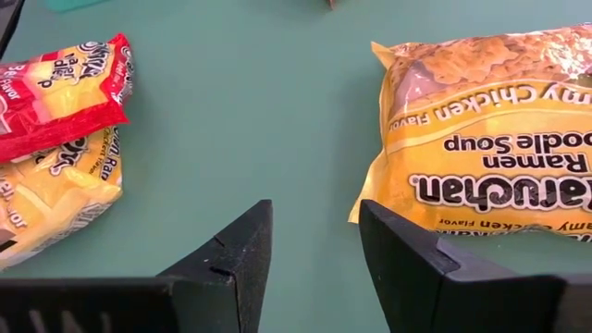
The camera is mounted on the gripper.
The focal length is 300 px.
in-hand camera vertical offset from the gripper's centerline to the yellow creamy-chicken packet at (489, 158): 11 mm up
TCP to the yellow creamy-chicken packet at (489, 158) along tool axis: 34 mm
required lateral move for the yellow creamy-chicken packet at (489, 158): right
